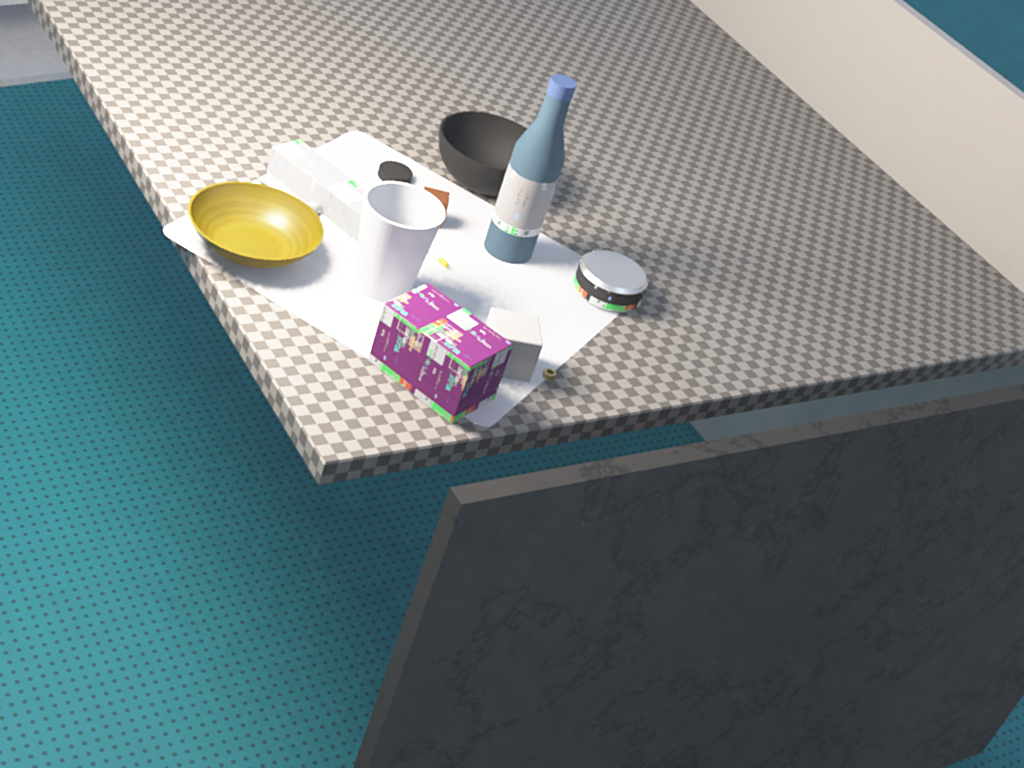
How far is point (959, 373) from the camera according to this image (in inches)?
77.46

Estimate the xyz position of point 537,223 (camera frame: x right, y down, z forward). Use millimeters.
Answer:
(30, -188, 1799)

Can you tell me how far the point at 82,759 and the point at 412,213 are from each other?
0.789m

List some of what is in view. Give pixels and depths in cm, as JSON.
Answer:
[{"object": "box", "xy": [319, 184], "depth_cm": 177.8}, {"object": "cap", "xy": [394, 172], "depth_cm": 189.2}]

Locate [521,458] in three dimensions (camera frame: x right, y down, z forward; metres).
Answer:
(0.016, 0.124, 2.564)

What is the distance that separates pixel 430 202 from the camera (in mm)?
1681

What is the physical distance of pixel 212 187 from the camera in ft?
5.598

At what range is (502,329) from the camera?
5.314ft

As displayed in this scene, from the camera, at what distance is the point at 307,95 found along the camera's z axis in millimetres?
2006

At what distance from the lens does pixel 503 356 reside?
5.126 ft

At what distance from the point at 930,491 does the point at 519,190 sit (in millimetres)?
568

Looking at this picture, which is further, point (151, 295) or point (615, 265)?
point (151, 295)

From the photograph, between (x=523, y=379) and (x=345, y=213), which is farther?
(x=345, y=213)

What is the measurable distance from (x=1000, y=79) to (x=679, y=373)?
75.2 centimetres

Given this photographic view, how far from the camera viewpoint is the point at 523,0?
2.444 meters

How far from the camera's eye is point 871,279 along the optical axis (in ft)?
6.714

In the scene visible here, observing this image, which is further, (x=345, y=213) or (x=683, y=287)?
(x=683, y=287)

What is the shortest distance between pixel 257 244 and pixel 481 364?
333 mm
